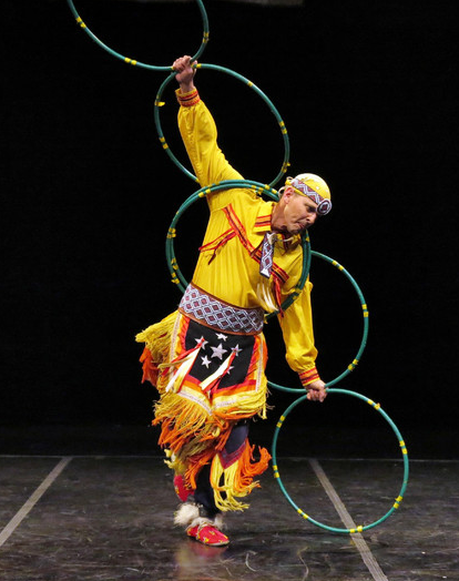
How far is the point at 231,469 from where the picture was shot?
23.0ft

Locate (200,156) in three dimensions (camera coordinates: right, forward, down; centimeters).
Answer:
(-10, 702, -43)

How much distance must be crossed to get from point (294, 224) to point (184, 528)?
131 cm

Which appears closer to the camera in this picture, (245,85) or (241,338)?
(241,338)

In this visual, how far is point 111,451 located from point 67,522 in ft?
9.57

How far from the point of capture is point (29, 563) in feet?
21.5

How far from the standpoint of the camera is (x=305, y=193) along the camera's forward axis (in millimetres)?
6737

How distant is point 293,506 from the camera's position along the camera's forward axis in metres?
7.50

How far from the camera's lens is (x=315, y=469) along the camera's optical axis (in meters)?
9.92

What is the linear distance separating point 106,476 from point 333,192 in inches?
76.6

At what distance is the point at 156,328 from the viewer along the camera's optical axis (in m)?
7.45

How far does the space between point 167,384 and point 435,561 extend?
106cm

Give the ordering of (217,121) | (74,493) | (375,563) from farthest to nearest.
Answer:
(217,121) > (74,493) > (375,563)

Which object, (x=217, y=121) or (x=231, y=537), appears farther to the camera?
(x=217, y=121)

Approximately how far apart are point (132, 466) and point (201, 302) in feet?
10.1

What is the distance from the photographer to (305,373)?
699 centimetres

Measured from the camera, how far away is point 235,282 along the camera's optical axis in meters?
6.92

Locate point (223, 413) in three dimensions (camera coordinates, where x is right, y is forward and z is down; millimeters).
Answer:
(-19, 6903, 391)

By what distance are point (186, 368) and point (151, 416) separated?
366 cm

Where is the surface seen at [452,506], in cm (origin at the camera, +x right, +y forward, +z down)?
(87, 845, 84)

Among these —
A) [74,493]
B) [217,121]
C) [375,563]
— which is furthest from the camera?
[217,121]

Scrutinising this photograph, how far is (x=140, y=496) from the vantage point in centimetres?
864

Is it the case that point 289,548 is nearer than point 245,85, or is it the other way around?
point 289,548
